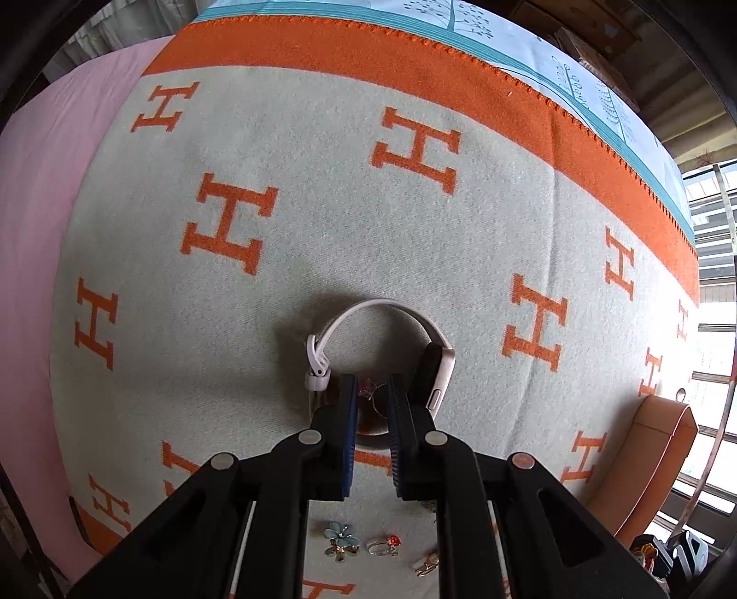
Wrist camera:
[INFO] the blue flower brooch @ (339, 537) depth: 12 cm.
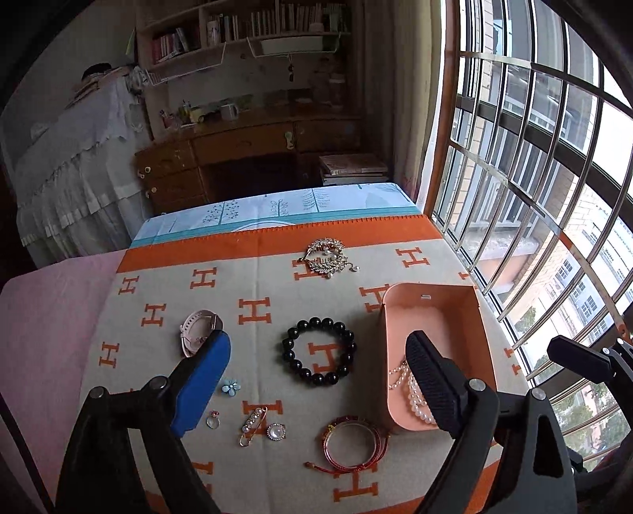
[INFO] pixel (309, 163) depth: 111 cm.
